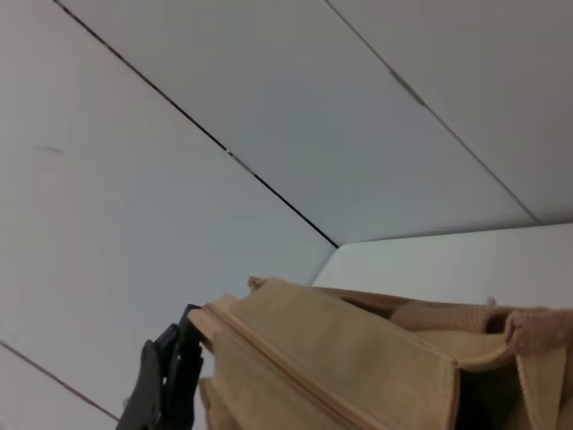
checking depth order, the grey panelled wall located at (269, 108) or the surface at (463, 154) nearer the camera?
The surface at (463, 154)

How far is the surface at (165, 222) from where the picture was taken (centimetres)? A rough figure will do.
About 81 cm

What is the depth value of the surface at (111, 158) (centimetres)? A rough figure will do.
About 78 cm

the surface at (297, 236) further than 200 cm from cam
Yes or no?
No

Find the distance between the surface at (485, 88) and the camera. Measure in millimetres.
About 454 mm

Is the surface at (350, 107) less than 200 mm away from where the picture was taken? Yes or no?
No

